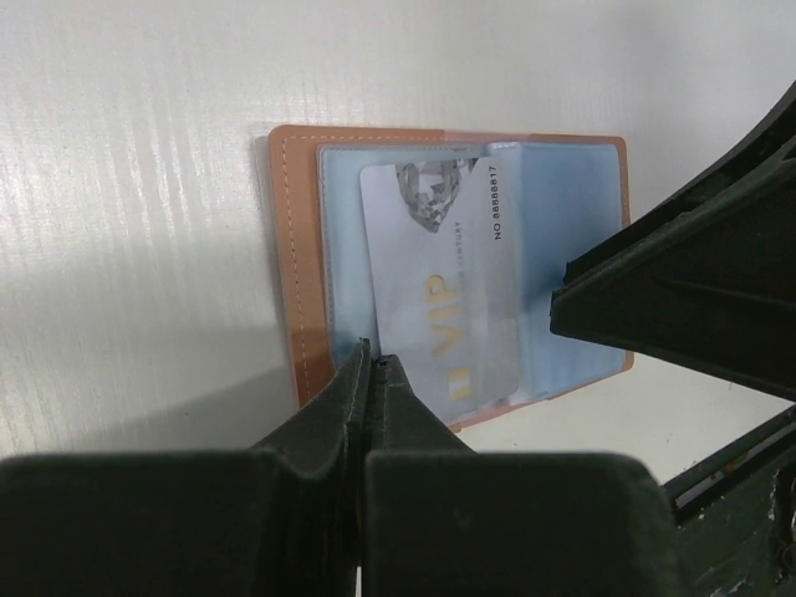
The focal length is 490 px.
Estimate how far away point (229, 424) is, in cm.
13.5
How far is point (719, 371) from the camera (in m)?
0.134
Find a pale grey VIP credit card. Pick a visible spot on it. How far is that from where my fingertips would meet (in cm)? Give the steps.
Where the fingertips would meet: at (380, 366), depth ≈ 14.9 cm
Pale grey VIP credit card: at (438, 218), depth ≈ 15.6 cm
Ahead = object depth - fingertip depth = 15.6 - 14.9 = 0.7 cm
Right of the fingertips ≈ 1.8 cm
Down from the fingertips ≈ -4.6 cm
Distance = √(ahead² + right² + down²) = √(0.7² + 1.8² + (-4.6)²) = 5.0 cm
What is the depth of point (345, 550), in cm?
6.5
